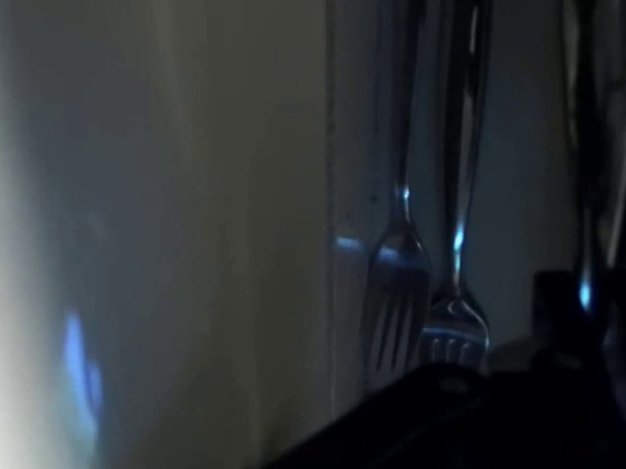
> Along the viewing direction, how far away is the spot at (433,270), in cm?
27
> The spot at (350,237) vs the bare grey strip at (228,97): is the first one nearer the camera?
No.
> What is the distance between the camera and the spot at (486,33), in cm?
22
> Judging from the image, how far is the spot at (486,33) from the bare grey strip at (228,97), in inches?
6
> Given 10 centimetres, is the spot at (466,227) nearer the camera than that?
No.
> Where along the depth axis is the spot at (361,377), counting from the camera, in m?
0.31
